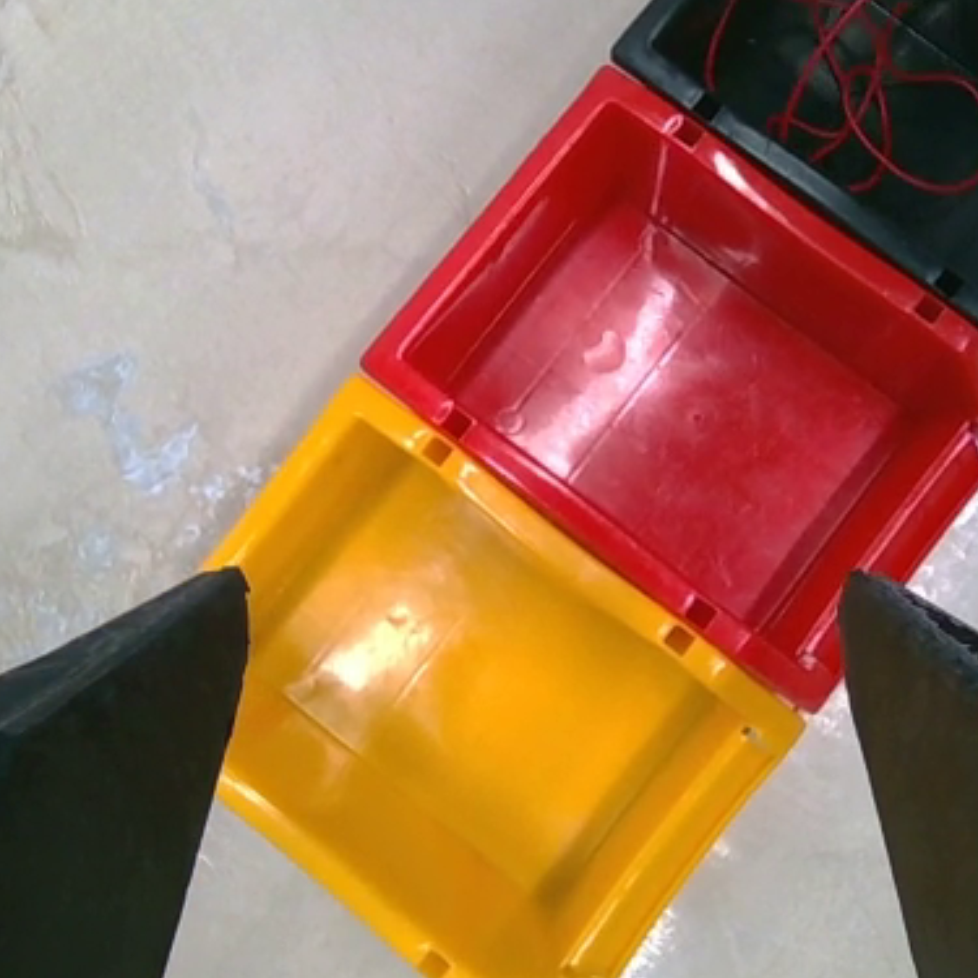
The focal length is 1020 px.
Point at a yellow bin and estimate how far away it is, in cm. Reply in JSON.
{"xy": [489, 741], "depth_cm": 36.0}
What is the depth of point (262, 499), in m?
0.296
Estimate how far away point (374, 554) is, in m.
0.368
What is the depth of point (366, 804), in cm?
32.7
